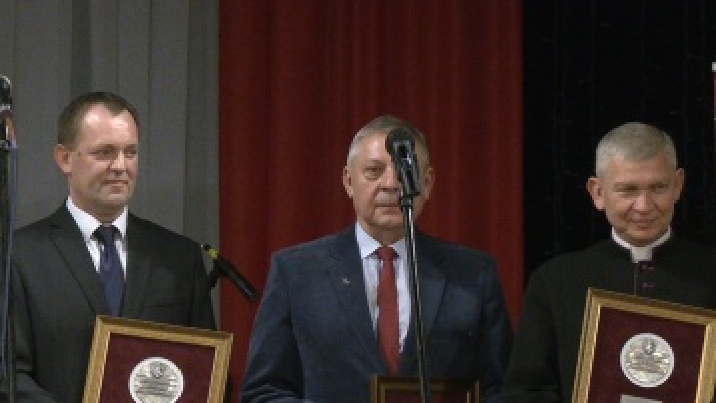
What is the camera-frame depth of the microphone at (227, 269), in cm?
503.1
